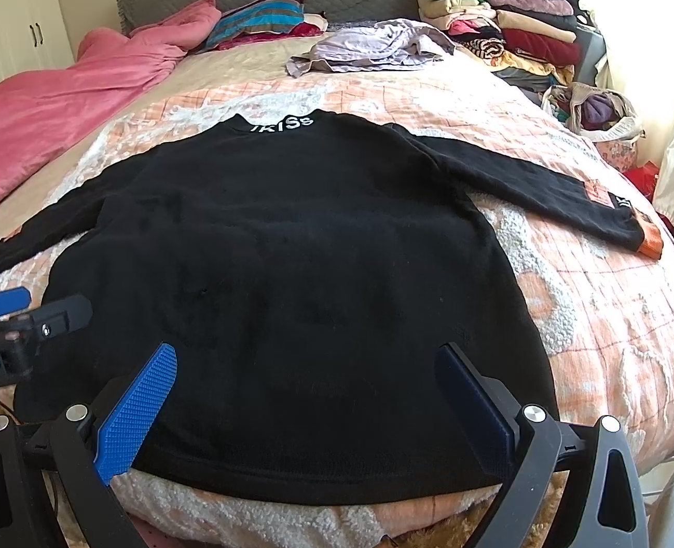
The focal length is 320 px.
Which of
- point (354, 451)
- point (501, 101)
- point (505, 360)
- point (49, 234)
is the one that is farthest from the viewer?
point (501, 101)

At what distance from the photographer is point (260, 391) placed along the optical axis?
186mm

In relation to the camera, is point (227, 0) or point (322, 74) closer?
point (322, 74)

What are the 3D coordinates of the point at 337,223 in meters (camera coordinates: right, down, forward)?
(0.000, -0.044, 0.272)

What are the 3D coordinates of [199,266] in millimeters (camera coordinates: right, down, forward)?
(-109, -5, 238)

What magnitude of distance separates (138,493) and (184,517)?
43 mm

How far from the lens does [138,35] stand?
1.010 metres

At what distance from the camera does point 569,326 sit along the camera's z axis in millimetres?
196

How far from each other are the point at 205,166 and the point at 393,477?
1.259 feet

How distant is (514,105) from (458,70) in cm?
30.9

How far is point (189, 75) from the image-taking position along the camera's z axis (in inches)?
36.81

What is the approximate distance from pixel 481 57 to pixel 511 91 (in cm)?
93.6

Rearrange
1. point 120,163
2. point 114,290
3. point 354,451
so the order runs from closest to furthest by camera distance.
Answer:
point 354,451 < point 114,290 < point 120,163

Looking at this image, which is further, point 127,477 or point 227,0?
point 227,0

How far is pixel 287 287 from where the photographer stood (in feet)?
0.745

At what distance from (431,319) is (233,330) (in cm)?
13.6

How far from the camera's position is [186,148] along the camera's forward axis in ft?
1.301

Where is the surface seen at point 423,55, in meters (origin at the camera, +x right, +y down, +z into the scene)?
(0.268, -0.623, 0.745)

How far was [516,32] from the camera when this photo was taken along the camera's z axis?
111.5cm

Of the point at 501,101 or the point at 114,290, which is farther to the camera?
the point at 501,101

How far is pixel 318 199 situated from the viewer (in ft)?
1.006

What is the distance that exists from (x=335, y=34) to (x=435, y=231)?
2.676ft

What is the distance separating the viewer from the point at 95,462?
0.160ft
